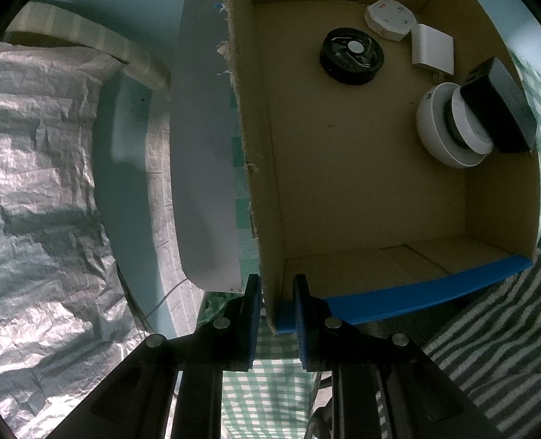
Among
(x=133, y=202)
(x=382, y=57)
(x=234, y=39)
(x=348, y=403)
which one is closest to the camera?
(x=348, y=403)

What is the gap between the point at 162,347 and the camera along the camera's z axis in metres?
0.06

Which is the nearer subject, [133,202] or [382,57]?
[382,57]

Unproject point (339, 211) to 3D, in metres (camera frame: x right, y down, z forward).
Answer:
(0.062, -0.008, 0.195)

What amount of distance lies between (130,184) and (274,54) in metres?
0.43

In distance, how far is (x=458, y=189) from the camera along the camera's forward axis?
0.583ft

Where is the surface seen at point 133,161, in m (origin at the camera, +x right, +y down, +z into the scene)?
(-0.326, -0.140, 0.444)

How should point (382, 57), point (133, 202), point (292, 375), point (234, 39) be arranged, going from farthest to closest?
point (292, 375) → point (133, 202) → point (382, 57) → point (234, 39)

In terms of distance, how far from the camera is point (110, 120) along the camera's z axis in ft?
1.13

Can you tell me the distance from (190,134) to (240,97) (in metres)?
0.14

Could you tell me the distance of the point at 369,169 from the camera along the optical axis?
188mm

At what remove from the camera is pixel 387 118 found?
0.18 m

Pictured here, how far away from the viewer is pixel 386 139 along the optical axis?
0.18 metres

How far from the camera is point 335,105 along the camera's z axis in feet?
0.60

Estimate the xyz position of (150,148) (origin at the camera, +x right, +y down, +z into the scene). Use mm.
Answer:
(-315, -188, 500)

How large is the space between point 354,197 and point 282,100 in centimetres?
11.3

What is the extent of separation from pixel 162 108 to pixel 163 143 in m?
0.10

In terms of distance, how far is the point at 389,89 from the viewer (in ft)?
0.57

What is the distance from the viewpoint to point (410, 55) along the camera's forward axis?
6.29 inches

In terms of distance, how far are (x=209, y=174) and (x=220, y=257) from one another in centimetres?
8.3

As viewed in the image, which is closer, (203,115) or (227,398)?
(203,115)

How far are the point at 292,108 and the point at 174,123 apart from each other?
121 mm
